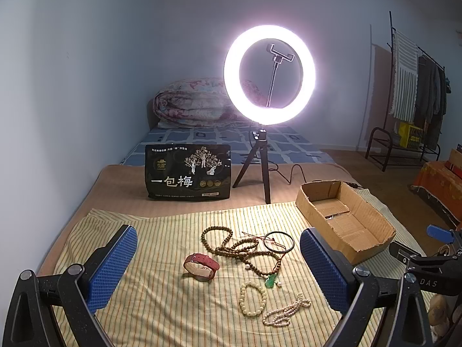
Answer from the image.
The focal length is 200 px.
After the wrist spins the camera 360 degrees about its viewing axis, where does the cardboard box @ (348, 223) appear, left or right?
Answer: right
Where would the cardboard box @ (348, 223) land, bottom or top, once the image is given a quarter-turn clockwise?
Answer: bottom
